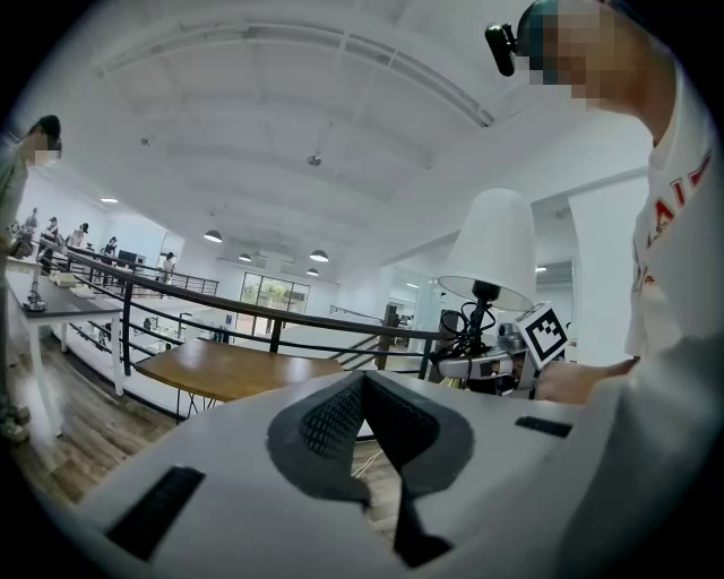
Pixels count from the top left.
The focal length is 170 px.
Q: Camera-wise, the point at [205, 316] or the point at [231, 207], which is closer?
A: point at [231, 207]
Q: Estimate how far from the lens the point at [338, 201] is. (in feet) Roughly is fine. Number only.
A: 13
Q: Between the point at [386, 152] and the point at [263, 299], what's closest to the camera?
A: point at [386, 152]
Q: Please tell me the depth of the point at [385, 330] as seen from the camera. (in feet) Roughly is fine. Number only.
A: 5
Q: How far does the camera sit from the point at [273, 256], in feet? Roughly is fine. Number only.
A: 22
